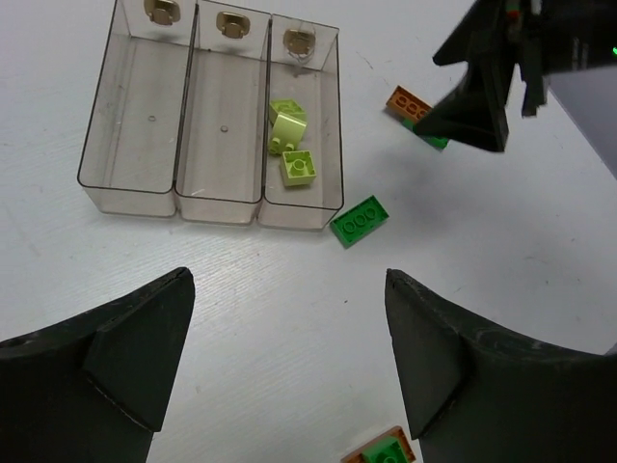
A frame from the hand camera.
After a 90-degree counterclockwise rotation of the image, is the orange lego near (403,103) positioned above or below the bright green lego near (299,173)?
above
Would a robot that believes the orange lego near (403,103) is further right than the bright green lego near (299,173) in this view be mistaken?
no
